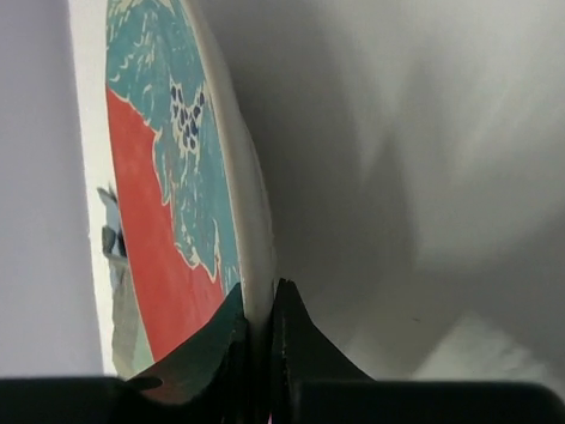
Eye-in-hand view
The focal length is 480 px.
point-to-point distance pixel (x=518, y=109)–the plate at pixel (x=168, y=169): 7 inches
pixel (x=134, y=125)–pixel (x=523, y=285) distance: 8 inches
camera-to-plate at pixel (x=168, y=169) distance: 9 inches
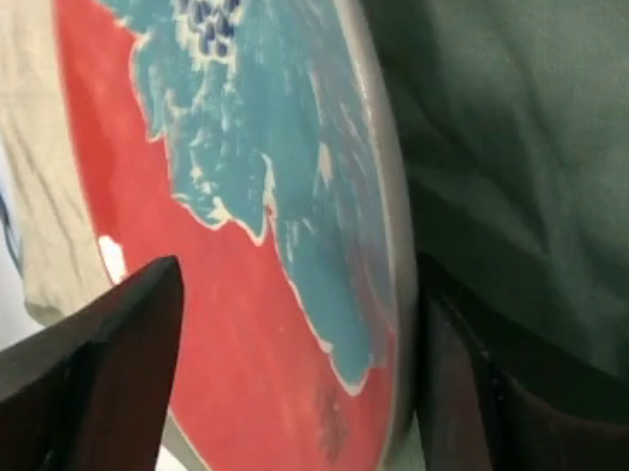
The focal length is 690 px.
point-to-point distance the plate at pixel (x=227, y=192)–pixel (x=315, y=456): 3 inches
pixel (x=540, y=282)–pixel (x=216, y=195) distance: 4 inches
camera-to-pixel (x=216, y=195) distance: 8 inches
